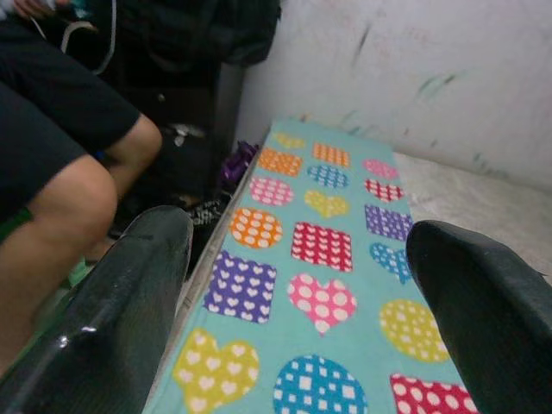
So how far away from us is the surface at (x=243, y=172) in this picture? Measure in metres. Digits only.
1.253

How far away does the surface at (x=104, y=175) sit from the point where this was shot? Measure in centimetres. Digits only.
61.9

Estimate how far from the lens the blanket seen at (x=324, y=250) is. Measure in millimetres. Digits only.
764

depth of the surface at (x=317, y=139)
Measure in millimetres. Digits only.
1269

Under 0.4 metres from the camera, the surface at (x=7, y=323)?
No.

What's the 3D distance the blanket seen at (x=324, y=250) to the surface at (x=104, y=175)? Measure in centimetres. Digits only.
46.0

